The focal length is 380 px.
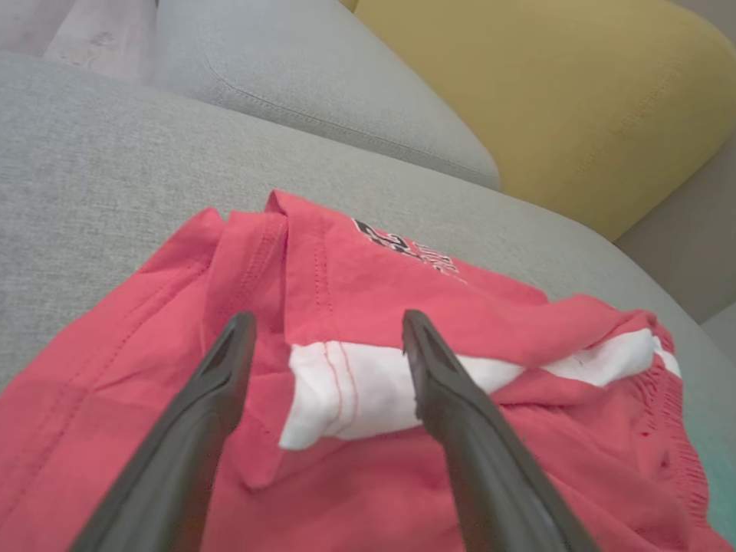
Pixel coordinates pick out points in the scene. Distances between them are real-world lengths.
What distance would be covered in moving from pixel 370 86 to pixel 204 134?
1.383 feet

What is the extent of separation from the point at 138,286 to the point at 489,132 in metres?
0.81

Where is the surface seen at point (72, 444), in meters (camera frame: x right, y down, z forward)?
(-0.073, 0.041, 0.082)

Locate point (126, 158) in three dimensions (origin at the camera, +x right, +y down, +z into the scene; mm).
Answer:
(-116, -57, 170)

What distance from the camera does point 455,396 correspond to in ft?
0.26

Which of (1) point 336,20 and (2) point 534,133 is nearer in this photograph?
(2) point 534,133

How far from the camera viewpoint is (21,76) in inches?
7.29

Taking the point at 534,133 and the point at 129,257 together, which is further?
the point at 534,133

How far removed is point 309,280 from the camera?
0.452ft

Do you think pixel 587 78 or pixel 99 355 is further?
pixel 587 78

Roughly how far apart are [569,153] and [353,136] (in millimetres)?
401

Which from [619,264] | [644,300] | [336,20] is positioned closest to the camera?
[644,300]

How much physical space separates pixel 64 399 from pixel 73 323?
2.6 cm

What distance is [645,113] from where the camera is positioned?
62.0cm

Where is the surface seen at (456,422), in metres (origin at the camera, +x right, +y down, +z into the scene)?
(0.018, 0.029, 0.076)

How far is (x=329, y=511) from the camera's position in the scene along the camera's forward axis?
0.313 ft

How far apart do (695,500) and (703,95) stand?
0.69 m

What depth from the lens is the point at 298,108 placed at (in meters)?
0.46

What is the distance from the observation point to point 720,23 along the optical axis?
2.597 ft

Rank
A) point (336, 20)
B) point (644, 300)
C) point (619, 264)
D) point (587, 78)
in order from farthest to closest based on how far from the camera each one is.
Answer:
point (336, 20), point (587, 78), point (619, 264), point (644, 300)

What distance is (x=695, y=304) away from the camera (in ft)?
2.60

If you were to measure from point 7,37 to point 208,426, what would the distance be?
1.32m

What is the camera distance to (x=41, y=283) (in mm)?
109
